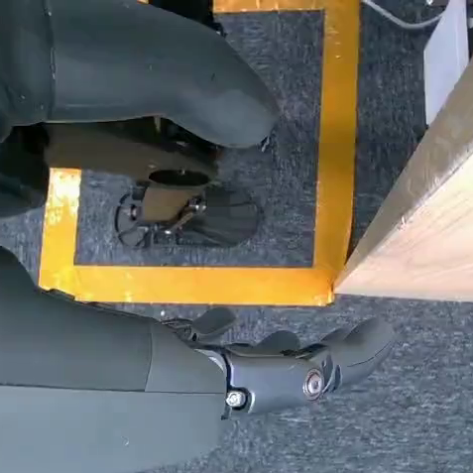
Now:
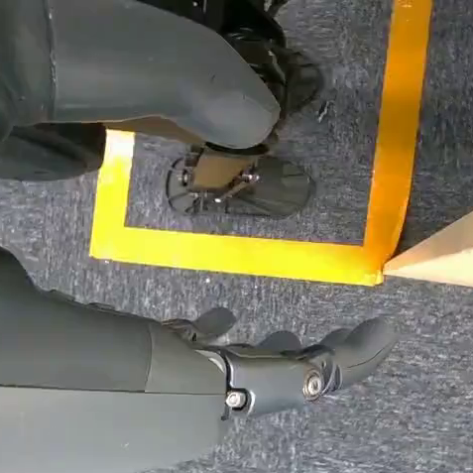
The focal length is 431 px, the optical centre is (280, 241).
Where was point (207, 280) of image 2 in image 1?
[162, 312]
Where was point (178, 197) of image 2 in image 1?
[128, 232]
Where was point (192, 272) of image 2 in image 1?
[146, 305]
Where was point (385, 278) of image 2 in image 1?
[336, 296]
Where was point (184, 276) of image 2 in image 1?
[138, 310]
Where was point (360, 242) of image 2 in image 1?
[310, 264]
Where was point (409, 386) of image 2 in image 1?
[367, 400]
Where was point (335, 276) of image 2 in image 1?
[288, 298]
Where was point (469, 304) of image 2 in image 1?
[416, 316]
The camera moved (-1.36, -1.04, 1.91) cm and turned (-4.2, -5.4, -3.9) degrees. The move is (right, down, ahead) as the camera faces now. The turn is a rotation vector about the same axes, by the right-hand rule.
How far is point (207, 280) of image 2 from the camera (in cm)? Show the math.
Same point in image 1: (162, 312)
Lens distortion: small
Without the rotation = (162, 312) rotated by (4.2, 5.4, 3.9) degrees = (202, 272)
Shift in y = 272 − 280 = -8 px, too small to triangulate
Depth ≈ 75.3 cm
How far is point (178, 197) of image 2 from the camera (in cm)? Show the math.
Same point in image 1: (128, 232)
Lens distortion: small
Without the rotation = (128, 232) rotated by (4.2, 5.4, 3.9) degrees = (174, 192)
Shift in y = 192 − 197 = -5 px, too small to triangulate
Depth ≈ 76.8 cm
